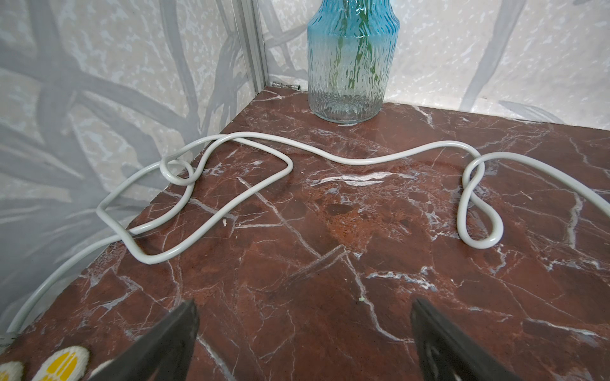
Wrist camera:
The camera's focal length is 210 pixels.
### Could you estimate how far the spot at (222, 28) is from the camera?
Approximately 0.351 m.

### Checking: how far is the spot at (299, 156) from my camera right now?
0.287 m or so.

### what is distance of the spot at (522, 59) to the camera
It's roughly 0.307 m from the lens.

### Need depth of the spot at (488, 143) from the camera.
Close to 0.285 m.

